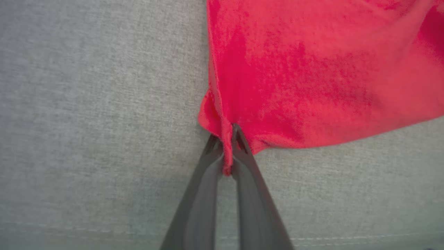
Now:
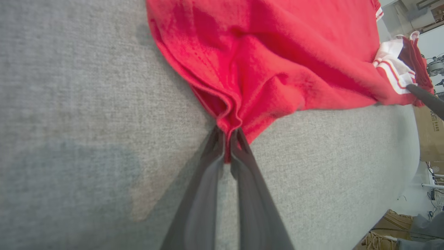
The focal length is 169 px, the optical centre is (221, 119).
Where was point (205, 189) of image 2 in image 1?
on the gripper
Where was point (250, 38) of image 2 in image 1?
out of view
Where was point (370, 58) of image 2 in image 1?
out of view
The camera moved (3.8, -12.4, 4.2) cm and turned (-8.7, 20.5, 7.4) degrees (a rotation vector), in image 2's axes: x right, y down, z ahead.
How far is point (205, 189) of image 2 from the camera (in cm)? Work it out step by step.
In image 1: it moves with the camera, so can't triangulate
Estimated depth ≈ 6.3 cm
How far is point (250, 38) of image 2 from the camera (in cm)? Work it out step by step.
In image 1: out of view, so can't triangulate
Estimated depth ≈ 10.7 cm
